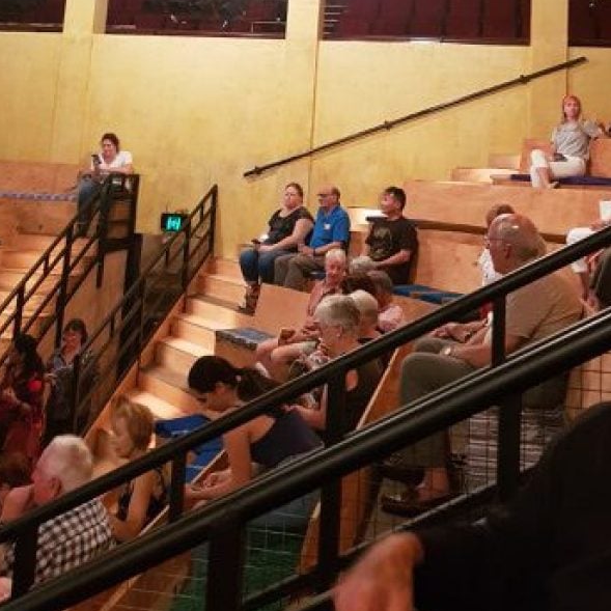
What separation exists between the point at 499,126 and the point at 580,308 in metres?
5.30

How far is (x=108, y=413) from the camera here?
227 inches

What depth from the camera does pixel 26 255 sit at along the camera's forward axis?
23.3 ft

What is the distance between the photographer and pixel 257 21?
27.8 feet

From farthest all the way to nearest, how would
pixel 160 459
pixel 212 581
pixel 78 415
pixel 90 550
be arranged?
pixel 78 415
pixel 90 550
pixel 160 459
pixel 212 581

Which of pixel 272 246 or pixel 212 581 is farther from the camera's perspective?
pixel 272 246

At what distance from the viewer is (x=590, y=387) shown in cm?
259

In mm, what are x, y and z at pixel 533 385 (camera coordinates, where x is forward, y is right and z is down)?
(922, 269, 94)

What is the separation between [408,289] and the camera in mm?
5018

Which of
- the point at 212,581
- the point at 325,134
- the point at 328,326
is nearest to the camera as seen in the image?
the point at 212,581

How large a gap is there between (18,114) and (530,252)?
7.11 metres

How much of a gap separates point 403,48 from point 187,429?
495 cm

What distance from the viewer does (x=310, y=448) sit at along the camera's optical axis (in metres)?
2.62

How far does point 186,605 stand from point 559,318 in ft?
4.88

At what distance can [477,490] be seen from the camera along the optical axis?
1.99 m

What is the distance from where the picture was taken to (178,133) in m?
8.18

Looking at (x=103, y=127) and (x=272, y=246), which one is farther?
(x=103, y=127)

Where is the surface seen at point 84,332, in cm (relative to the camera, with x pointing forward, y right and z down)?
(539, -152, 19)

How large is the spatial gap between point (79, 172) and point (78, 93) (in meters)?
0.92

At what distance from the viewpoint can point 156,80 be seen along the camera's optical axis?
824cm

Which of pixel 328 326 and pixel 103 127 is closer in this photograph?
pixel 328 326

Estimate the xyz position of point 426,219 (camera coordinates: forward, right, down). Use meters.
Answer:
(6.00, 0.93, -0.66)

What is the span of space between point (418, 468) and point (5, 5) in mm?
8590
